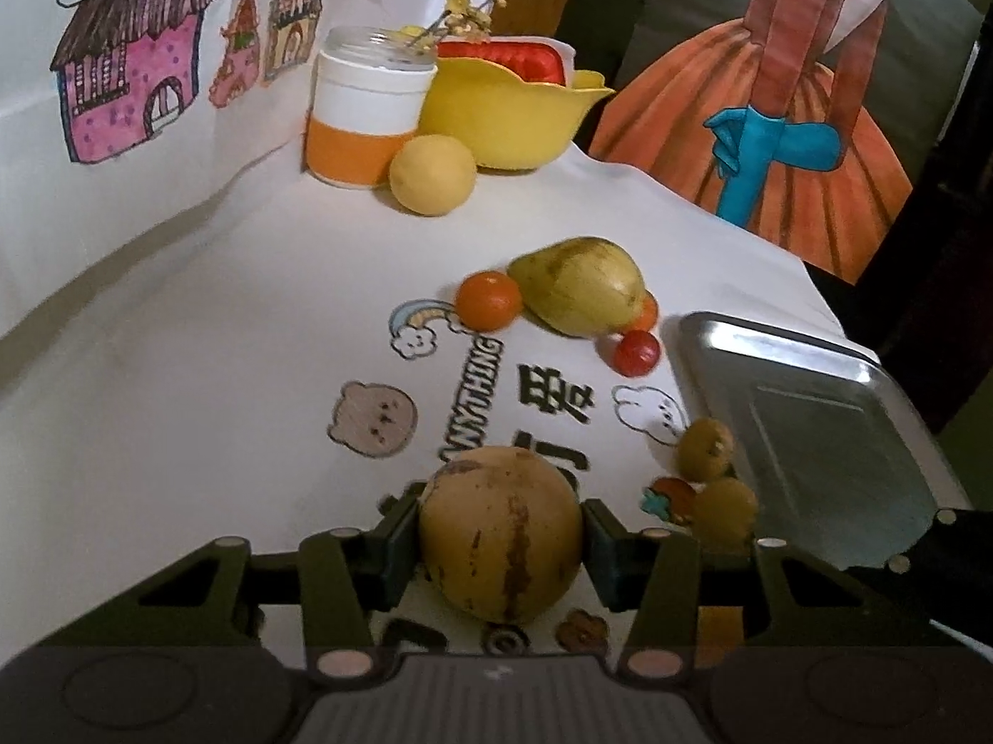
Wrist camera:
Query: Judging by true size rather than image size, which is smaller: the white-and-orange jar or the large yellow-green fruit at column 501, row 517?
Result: The large yellow-green fruit.
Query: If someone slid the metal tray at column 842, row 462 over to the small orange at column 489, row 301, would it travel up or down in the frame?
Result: Up.
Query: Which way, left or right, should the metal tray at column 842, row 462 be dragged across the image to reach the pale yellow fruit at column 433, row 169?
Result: Left.
